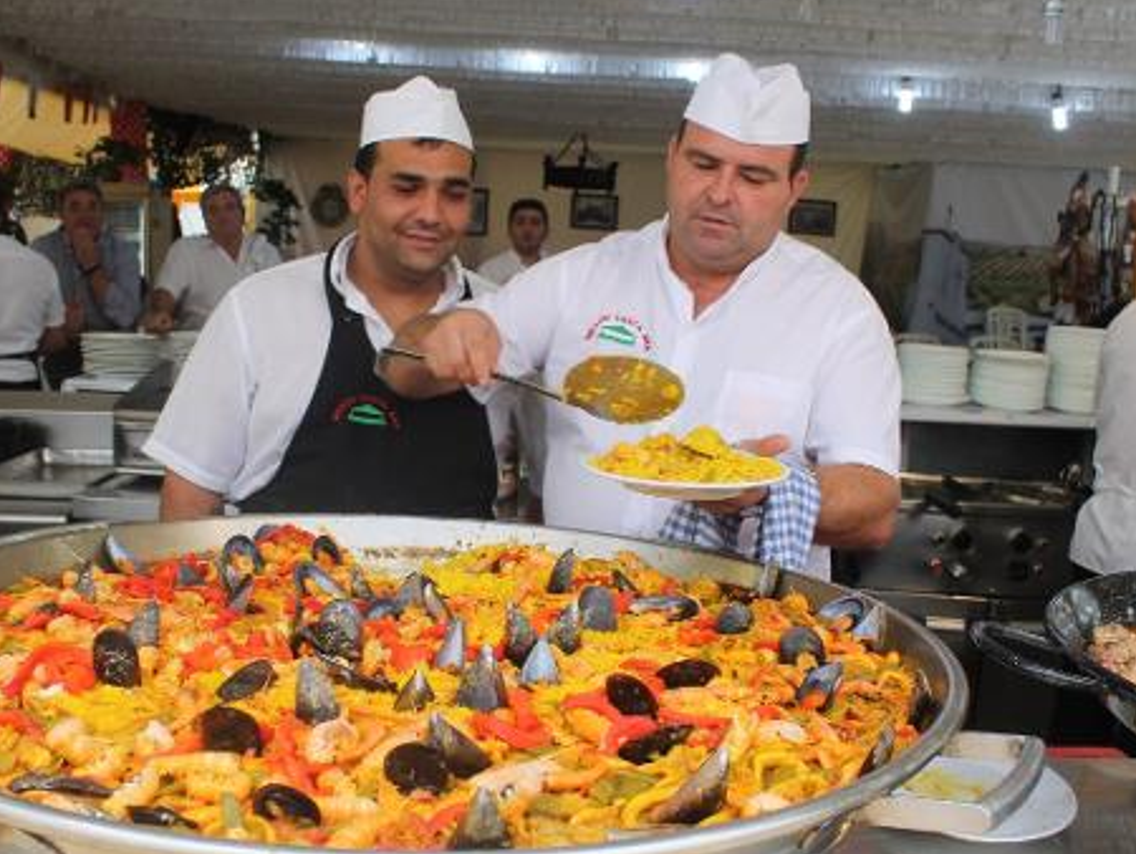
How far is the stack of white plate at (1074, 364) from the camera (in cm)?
576.2
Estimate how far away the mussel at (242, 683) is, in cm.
159.3
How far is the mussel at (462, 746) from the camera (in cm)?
137.3
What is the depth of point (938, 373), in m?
5.766
